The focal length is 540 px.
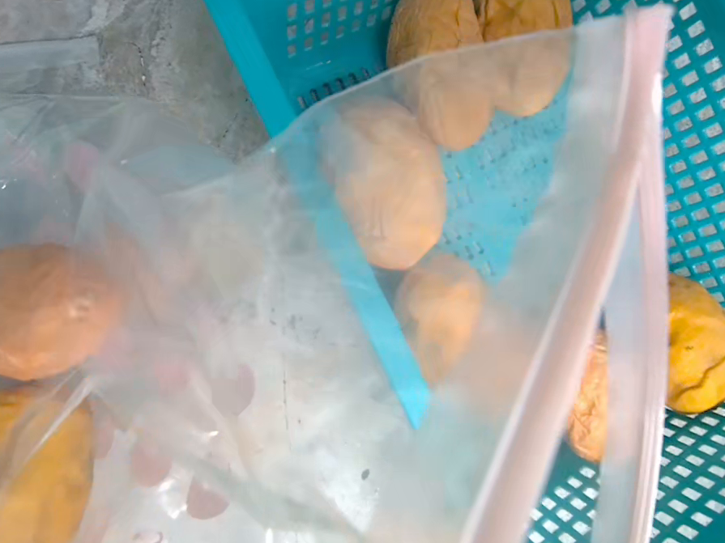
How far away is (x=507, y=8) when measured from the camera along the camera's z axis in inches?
12.72

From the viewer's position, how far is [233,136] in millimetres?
323

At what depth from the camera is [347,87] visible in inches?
13.66

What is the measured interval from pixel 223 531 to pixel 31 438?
10.6 centimetres

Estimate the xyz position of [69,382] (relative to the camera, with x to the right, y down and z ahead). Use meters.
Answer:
(-0.140, 0.050, 0.266)

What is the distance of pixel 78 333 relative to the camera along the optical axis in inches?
10.37

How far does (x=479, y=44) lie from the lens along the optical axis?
12.24 inches

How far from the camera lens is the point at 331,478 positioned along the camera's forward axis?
12.21 inches

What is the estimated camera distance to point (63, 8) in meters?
0.31

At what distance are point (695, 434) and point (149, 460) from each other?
306 mm

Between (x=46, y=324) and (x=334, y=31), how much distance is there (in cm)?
21.4

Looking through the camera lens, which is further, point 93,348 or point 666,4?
point 666,4

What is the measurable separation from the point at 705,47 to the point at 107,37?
338 millimetres

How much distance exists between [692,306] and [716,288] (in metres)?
0.05

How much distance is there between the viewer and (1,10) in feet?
0.99

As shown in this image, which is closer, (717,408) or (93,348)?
(93,348)

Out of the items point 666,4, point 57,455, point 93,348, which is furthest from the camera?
point 666,4

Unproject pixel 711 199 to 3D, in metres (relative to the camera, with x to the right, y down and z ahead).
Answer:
(0.215, -0.041, 0.327)

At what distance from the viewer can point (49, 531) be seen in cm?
24.5

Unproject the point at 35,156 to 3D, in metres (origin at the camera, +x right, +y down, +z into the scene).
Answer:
(-0.174, -0.057, 0.298)

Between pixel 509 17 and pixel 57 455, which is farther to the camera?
pixel 509 17

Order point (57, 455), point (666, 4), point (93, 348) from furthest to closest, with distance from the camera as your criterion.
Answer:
point (666, 4)
point (93, 348)
point (57, 455)

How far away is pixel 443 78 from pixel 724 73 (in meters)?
0.16
